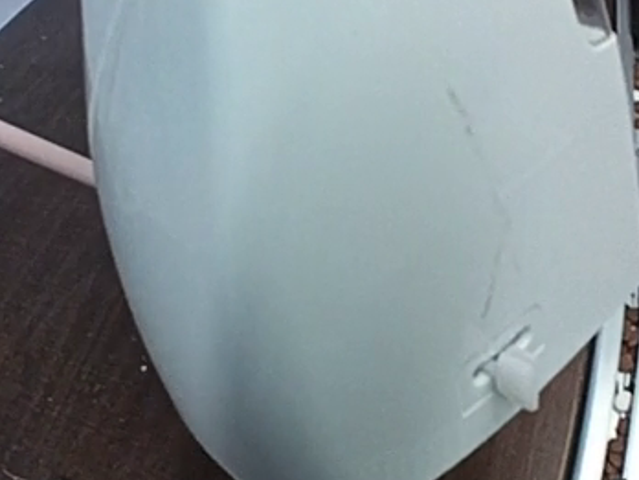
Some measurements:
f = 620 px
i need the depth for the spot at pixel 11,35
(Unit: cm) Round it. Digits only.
66
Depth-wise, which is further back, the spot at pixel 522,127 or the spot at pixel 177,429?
spot at pixel 177,429
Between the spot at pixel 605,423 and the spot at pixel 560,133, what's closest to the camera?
spot at pixel 560,133
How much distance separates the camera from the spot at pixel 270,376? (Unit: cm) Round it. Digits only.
9
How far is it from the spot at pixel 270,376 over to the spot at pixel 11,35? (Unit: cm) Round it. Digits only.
72
